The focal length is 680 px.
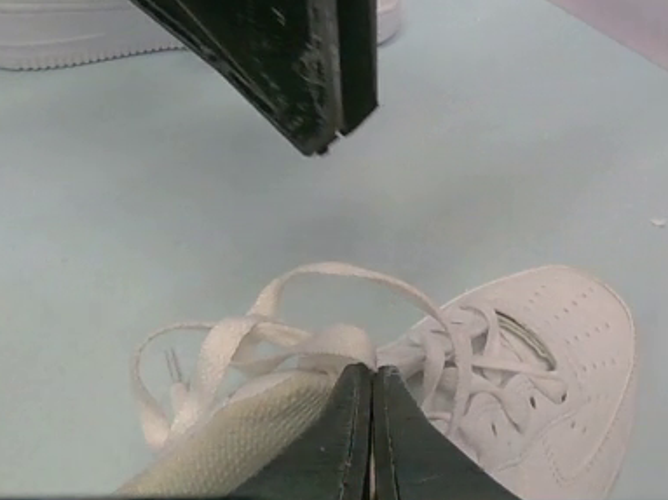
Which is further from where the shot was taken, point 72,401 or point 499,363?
point 72,401

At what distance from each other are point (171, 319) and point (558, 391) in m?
0.168

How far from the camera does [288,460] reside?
0.092 metres

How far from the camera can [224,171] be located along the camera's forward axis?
1.221 feet

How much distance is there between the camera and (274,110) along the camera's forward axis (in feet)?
0.556

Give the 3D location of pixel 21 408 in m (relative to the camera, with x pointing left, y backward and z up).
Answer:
(0.119, -0.262, -0.061)

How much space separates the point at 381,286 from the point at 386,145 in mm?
112

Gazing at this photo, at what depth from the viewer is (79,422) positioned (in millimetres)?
261

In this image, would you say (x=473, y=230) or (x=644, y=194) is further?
(x=644, y=194)

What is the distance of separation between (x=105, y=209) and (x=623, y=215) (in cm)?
28.4

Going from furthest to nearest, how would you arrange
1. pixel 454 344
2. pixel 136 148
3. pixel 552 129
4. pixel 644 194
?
pixel 552 129, pixel 644 194, pixel 136 148, pixel 454 344

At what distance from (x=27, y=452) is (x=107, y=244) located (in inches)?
4.26

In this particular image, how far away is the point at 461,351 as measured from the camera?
19.6cm

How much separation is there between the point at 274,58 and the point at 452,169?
249mm

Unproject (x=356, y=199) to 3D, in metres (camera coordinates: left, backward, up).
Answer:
(-0.013, -0.370, 0.027)

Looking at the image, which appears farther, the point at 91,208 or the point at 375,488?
the point at 91,208

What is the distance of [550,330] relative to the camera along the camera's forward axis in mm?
235

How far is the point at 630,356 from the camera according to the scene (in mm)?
252

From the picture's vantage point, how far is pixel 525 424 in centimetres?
20.0

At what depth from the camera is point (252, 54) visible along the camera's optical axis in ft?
0.540

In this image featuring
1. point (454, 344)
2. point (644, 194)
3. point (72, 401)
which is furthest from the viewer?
point (644, 194)

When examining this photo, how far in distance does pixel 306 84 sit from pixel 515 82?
0.346 metres

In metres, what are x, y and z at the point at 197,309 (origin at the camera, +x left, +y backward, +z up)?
(0.060, -0.306, -0.027)
